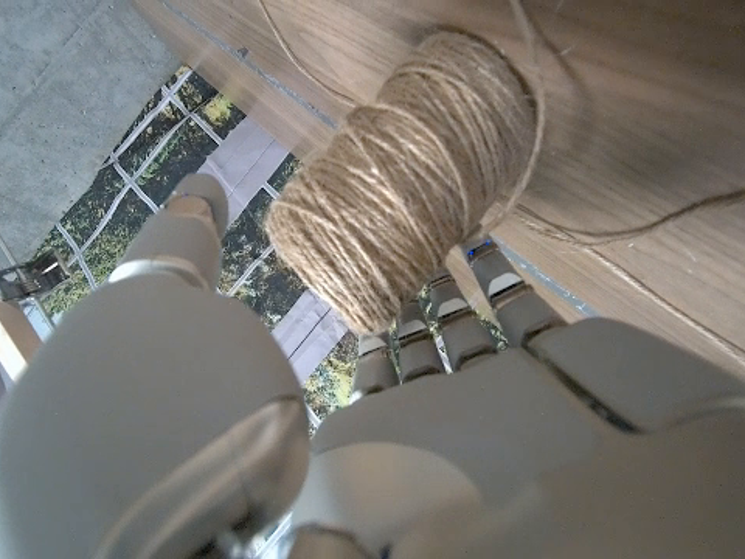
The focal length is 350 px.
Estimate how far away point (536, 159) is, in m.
0.153
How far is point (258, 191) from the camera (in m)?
0.697
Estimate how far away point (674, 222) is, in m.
0.129
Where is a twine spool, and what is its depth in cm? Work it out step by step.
Location: (387, 201)
Endpoints: (307, 284), (511, 70)
Size in pixels = sqrt((511 - 307)**2 + (284 - 70)**2) = 296 px
Real size ~ 10.4 cm
Distance from the camera = focal length * real size / size in pixels = 350 * 10.4 / 296 = 12.3 cm
